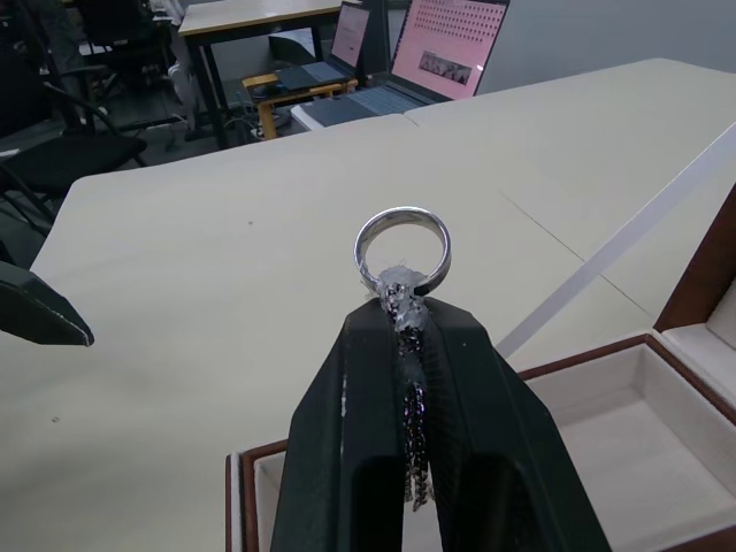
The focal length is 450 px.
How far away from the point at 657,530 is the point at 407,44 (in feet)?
3.626

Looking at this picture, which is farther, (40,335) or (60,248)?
(60,248)

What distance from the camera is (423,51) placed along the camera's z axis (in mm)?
999

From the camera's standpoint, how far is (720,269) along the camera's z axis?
0.162 m

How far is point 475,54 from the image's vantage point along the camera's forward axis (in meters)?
0.853

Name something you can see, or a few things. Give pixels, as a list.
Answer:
- ring (403, 246)

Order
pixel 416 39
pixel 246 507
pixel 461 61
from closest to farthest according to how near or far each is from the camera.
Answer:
pixel 246 507
pixel 461 61
pixel 416 39

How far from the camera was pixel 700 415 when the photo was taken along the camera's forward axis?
0.499ft

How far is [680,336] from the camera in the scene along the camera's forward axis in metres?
0.172

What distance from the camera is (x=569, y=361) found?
0.167m

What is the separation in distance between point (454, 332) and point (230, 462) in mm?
108

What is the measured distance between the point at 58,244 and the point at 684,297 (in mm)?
473

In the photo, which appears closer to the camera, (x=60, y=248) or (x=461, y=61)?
(x=60, y=248)

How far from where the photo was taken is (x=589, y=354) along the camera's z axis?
16.8 centimetres

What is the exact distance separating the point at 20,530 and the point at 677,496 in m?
0.274

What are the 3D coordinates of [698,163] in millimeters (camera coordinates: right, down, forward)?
(97, -33, 130)

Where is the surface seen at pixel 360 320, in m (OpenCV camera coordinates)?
(-0.001, 0.008, 0.082)

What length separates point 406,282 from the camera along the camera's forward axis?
0.097 m
